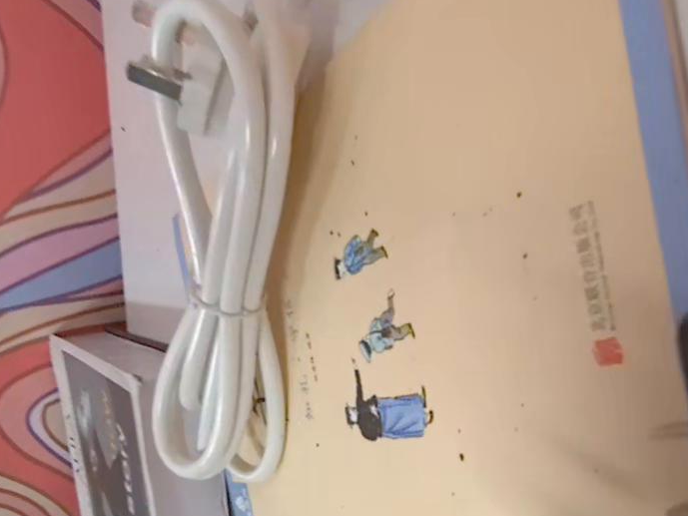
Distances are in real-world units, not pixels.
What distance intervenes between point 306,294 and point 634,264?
5.30 inches

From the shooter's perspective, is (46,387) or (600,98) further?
(46,387)

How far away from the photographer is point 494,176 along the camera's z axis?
157 mm

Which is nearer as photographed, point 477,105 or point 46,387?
point 477,105

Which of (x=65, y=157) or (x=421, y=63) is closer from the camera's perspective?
(x=421, y=63)

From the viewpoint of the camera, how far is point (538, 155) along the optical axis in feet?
0.47

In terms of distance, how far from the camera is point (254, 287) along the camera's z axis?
23.2 centimetres

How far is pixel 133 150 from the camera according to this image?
42.4cm

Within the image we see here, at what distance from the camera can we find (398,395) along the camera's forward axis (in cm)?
19.4

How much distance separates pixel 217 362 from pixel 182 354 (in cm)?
1.9

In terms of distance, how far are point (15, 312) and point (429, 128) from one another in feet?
1.36

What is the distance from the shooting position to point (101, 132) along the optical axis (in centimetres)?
49.6

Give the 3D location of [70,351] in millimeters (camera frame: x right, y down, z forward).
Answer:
(-183, 61, 451)

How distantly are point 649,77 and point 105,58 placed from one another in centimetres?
43.4

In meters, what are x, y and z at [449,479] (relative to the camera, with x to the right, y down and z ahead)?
(0.029, 0.057, 0.177)

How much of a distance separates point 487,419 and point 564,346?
3.2 centimetres

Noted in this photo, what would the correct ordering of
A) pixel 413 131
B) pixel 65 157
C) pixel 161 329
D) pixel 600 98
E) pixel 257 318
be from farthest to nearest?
1. pixel 65 157
2. pixel 161 329
3. pixel 257 318
4. pixel 413 131
5. pixel 600 98

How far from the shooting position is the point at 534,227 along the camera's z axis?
0.482 ft

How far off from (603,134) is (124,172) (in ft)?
1.20

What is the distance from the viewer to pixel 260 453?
0.918ft

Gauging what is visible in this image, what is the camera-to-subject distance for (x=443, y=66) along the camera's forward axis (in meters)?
0.17

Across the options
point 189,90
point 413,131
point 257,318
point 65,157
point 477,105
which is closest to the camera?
point 477,105

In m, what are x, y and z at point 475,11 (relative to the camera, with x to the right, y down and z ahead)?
(0.030, -0.050, 0.160)
